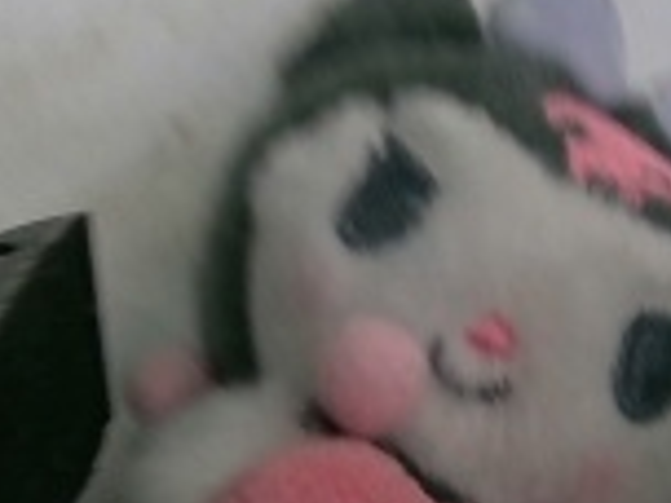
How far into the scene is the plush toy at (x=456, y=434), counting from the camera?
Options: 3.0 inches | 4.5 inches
3.0 inches

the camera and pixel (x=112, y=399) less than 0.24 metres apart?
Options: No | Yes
Yes

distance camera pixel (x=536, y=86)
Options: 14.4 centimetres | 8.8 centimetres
8.8 centimetres

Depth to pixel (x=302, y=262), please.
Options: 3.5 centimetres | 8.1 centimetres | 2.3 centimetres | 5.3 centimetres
8.1 centimetres

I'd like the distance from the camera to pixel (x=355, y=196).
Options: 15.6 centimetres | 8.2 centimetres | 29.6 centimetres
8.2 centimetres

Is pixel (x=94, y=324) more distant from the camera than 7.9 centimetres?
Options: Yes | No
Yes

